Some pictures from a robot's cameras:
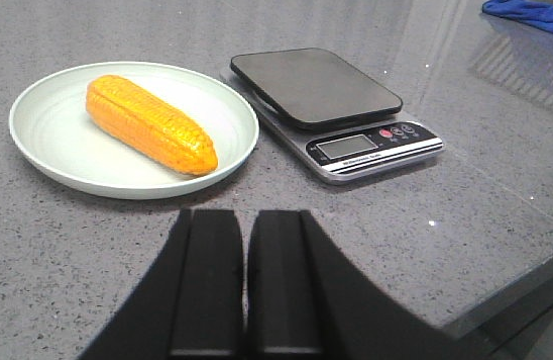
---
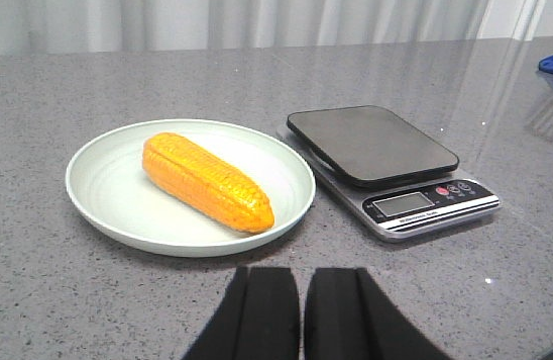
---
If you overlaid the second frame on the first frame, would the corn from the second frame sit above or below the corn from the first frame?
below
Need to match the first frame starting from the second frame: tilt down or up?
down
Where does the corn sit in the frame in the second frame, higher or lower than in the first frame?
lower
